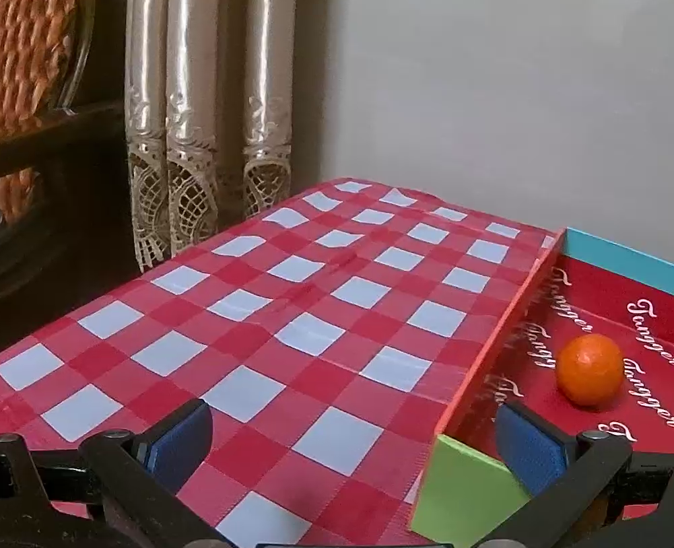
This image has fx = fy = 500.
Along the viewing direction, how far away is the point at x=385, y=242 in mm?
=> about 425 mm
Along the viewing direction, how far away is the point at x=135, y=200 in mm?
=> about 593 mm
Along the viewing direction, how far away is the point at x=369, y=246 in mm?
=> about 415 mm
Along the viewing direction, how far away is the point at x=208, y=215 in mm?
=> about 589 mm
Along the viewing direction, how far away is the point at x=336, y=464 in mm?
=> about 214 mm
Along the viewing direction, how far away is the point at x=295, y=42 in mm?
=> about 609 mm
how far away is the point at x=135, y=200 from the point at x=197, y=427
Give it in mm.
=> about 535 mm
